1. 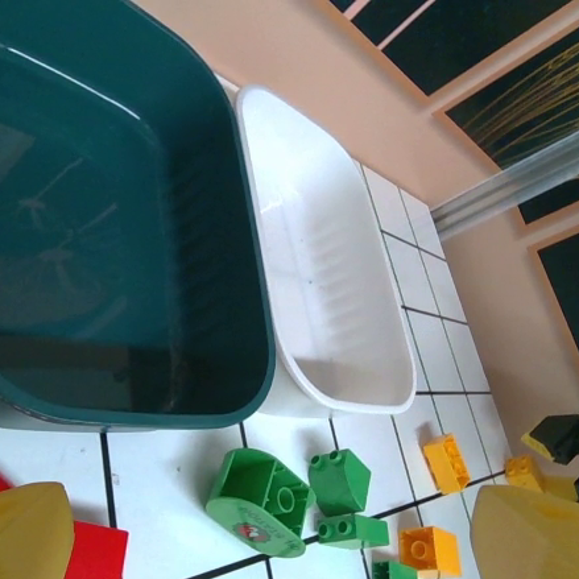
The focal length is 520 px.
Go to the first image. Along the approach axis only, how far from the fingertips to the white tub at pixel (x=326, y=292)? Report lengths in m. 0.352 meters
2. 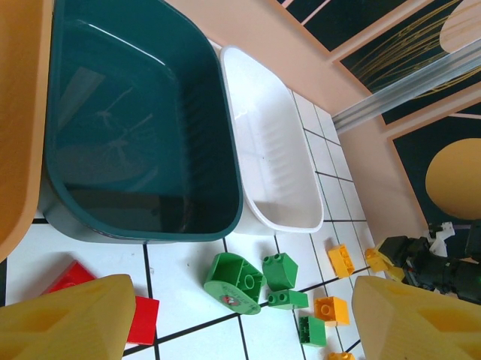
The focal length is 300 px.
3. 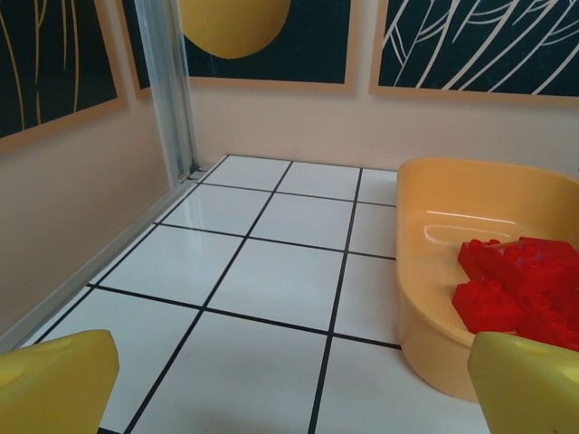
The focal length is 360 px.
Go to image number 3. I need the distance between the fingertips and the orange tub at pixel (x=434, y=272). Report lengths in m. 0.248 meters
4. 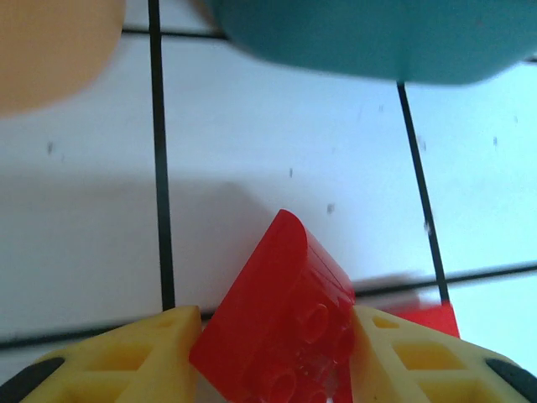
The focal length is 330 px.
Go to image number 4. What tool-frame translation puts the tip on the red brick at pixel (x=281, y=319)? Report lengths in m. 0.002 meters right, 0.016 meters up, 0.014 meters back
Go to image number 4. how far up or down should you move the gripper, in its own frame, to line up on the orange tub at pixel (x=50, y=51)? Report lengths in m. 0.069 meters up
